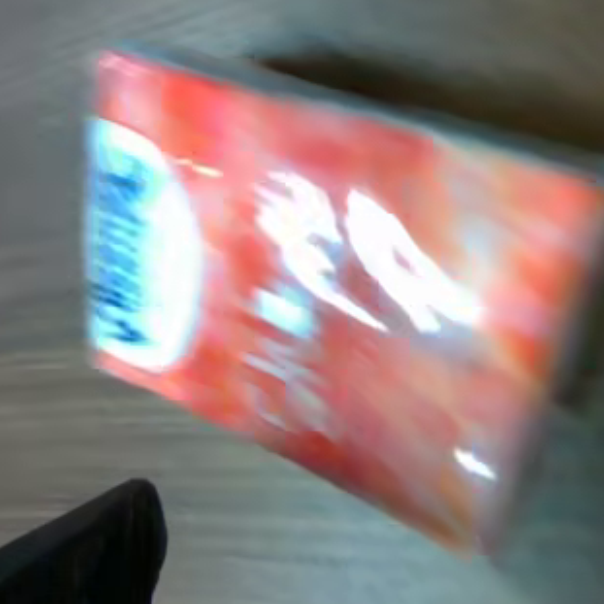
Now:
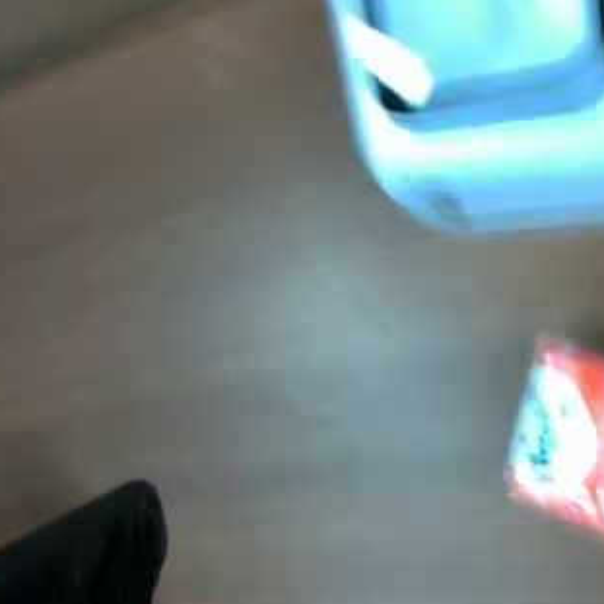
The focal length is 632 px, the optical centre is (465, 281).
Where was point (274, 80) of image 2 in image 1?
out of view
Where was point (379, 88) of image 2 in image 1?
out of view
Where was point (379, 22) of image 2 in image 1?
out of view
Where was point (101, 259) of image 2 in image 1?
out of view
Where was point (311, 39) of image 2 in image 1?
out of view
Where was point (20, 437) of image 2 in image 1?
out of view
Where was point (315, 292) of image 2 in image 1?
out of view
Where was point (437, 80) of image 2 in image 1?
out of view
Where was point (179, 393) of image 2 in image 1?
out of view
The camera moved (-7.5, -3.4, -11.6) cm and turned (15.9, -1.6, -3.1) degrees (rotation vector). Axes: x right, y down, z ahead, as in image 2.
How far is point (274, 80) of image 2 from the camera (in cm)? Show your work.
In image 1: out of view, so can't triangulate
Estimated depth ≈ 29.4 cm
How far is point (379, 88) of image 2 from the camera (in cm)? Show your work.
In image 1: out of view, so can't triangulate
Estimated depth ≈ 19.5 cm
